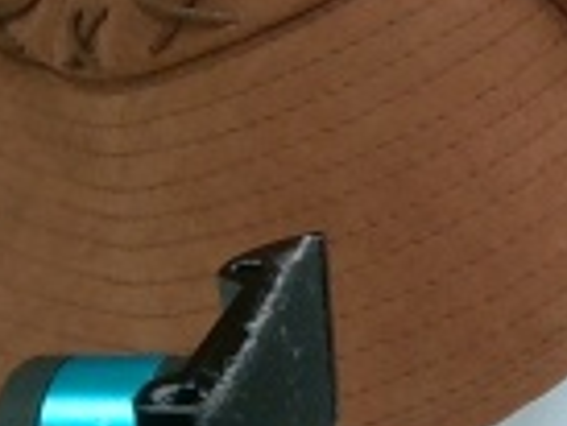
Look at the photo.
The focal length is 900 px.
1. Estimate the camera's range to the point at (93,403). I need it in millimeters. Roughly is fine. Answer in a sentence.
Relative to the camera, the point at (93,403) sits at a depth of 83 mm.
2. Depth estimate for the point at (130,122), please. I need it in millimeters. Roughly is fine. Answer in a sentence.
The distance between the lens and the point at (130,122) is 218 mm.
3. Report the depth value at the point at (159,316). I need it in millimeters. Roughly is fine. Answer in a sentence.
From the lens, the point at (159,316) is about 213 mm away.
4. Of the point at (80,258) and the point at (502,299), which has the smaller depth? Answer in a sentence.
Between the point at (80,258) and the point at (502,299), the one more in the foreground is the point at (502,299).
